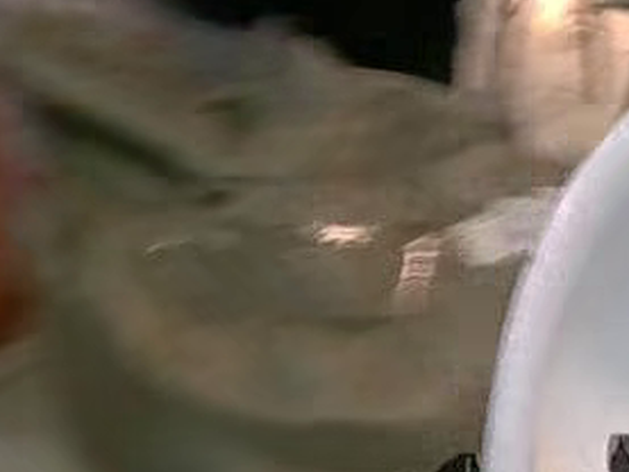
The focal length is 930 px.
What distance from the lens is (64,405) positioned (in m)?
0.848

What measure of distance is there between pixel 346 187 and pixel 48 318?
0.289m

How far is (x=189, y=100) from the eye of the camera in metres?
1.008

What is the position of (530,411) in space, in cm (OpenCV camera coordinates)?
(2.1, 1.7, 8.6)

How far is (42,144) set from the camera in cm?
97.4

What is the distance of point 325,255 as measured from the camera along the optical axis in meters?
0.824

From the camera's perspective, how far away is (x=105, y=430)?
823 millimetres

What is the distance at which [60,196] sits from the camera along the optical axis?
910 mm

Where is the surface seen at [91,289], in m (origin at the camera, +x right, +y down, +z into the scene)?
(-0.185, 0.048, 0.822)

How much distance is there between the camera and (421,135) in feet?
3.239

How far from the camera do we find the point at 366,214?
2.848 ft

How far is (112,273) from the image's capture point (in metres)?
0.831

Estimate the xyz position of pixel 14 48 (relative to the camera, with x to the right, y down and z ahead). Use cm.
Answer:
(-28.4, -17.6, 98.5)
